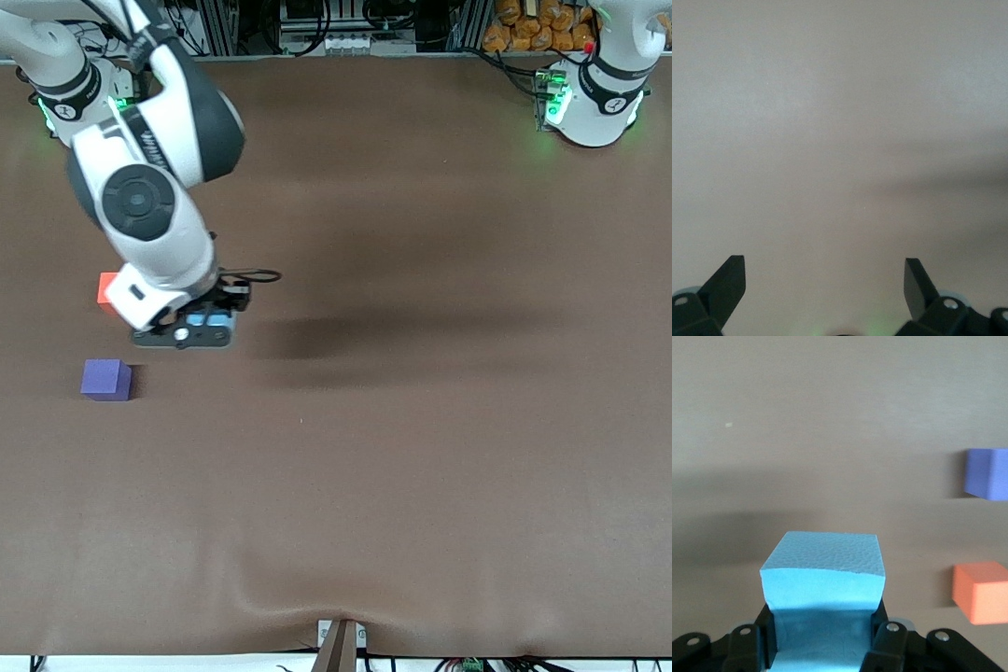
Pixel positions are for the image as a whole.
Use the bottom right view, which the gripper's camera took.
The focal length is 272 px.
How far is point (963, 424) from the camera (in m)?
0.351
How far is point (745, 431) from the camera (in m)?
0.341
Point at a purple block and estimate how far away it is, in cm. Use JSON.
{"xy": [1005, 473], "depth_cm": 30.4}
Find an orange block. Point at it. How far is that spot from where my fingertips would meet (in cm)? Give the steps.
Where the fingertips would meet: at (826, 603), depth ≈ 16.4 cm
Orange block: at (986, 593), depth ≈ 34.6 cm
Ahead = object depth − fingertip depth = 34.6 − 16.4 = 18.2 cm
Right of the fingertips ≈ 19.5 cm
Down from the fingertips ≈ 5.4 cm
Distance = √(ahead² + right² + down²) = √(18.2² + 19.5² + 5.4²) = 27.2 cm
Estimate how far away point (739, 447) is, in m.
0.346
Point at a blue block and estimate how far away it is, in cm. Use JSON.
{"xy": [825, 570], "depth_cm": 12.1}
